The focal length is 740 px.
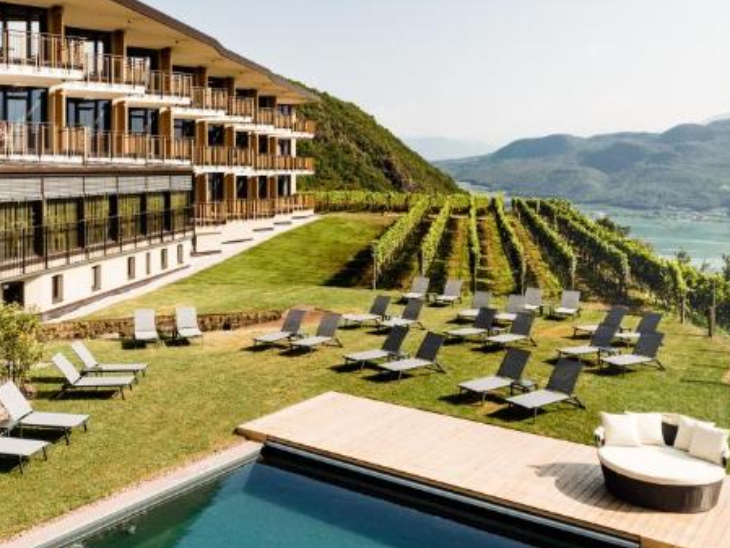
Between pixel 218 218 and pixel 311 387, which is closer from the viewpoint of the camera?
pixel 311 387

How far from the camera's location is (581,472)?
38.3 feet

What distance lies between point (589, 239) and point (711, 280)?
961 cm

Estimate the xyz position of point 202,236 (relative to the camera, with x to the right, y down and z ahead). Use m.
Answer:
(-8.02, -1.87, 35.61)

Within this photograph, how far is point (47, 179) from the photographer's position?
21367mm

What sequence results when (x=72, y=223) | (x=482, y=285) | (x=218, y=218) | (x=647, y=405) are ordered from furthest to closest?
(x=218, y=218) > (x=482, y=285) > (x=72, y=223) > (x=647, y=405)

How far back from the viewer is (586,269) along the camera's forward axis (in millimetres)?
32091

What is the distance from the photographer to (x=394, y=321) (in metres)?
21.9

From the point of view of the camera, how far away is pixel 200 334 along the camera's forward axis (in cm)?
1981

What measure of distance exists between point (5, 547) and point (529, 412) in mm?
9407

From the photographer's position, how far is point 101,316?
861 inches

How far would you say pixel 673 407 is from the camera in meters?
15.1

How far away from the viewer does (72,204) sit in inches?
906

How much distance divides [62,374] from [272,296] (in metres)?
10.4

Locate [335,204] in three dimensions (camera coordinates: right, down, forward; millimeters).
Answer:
(-2285, -5173, 53666)

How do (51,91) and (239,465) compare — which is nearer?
(239,465)

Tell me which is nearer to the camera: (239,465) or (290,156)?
(239,465)

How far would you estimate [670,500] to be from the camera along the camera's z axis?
10309 mm

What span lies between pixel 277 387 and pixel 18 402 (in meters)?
5.23

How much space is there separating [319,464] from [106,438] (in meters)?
3.63

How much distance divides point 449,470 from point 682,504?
312 centimetres

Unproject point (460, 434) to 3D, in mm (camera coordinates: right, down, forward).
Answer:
(1605, 2750, 13278)

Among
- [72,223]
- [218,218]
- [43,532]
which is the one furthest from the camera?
[218,218]
